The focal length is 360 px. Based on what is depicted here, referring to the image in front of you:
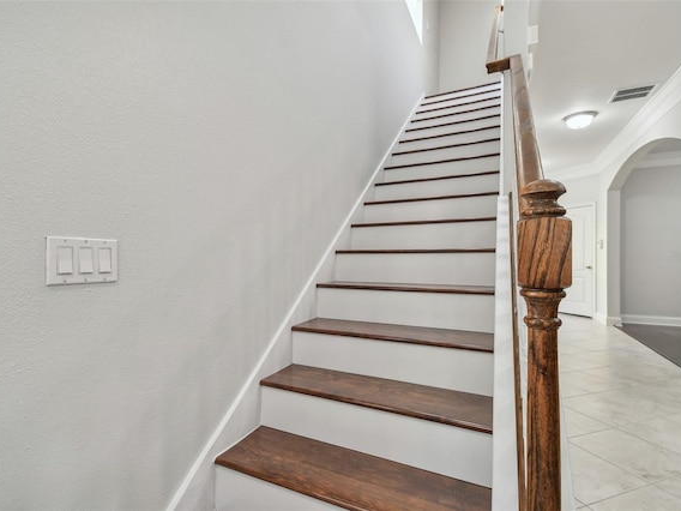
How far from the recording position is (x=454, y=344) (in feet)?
4.64

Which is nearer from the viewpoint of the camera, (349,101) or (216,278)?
(216,278)

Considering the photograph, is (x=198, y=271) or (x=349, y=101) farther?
(x=349, y=101)

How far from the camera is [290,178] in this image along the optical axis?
174 centimetres

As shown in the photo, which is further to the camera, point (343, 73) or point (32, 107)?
point (343, 73)

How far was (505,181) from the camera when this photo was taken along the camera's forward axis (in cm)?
199

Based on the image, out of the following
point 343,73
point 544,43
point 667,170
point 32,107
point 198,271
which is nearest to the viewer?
point 32,107

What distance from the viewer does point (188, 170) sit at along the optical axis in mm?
1165

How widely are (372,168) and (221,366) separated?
2025 mm

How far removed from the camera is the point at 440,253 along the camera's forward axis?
1.99 meters

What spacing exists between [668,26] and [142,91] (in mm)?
3981

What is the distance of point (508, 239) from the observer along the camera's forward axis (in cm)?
164

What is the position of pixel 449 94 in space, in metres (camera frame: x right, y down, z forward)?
(1.37, -2.04, 4.65)

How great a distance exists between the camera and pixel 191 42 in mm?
1169

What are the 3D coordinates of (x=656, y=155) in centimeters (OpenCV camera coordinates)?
(507, -161, 600)

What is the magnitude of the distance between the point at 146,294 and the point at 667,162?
7.82m

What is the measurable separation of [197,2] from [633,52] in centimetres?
394

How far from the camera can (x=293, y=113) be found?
1.77 metres

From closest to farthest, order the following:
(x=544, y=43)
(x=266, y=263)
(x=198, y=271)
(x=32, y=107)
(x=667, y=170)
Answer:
(x=32, y=107)
(x=198, y=271)
(x=266, y=263)
(x=544, y=43)
(x=667, y=170)

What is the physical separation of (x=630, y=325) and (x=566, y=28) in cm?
516

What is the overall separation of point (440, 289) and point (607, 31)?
305cm

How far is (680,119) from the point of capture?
370 cm

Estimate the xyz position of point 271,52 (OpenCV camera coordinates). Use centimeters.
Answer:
(-30, -89, 159)
